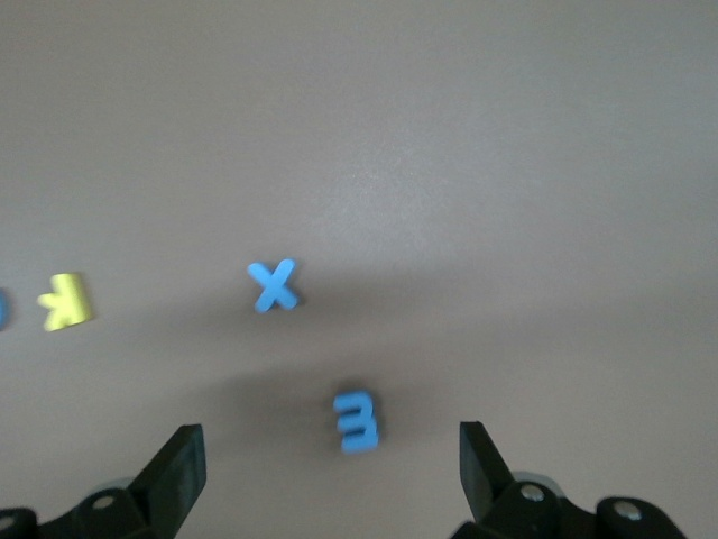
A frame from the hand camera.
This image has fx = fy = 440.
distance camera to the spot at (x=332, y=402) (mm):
294
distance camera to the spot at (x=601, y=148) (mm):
282
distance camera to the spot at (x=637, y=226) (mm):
285
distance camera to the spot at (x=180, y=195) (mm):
285
